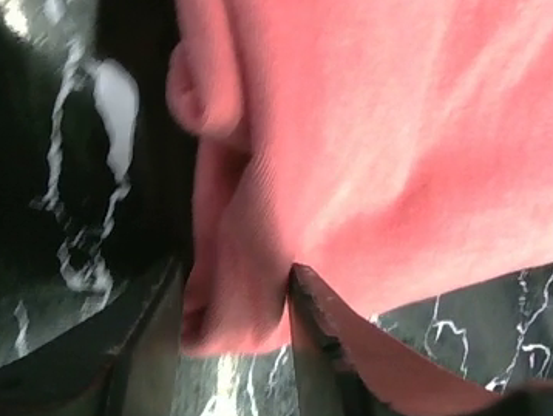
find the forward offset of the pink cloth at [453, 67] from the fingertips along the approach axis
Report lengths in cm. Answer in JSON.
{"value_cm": 3.7}

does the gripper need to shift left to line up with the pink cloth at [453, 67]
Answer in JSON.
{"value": false}

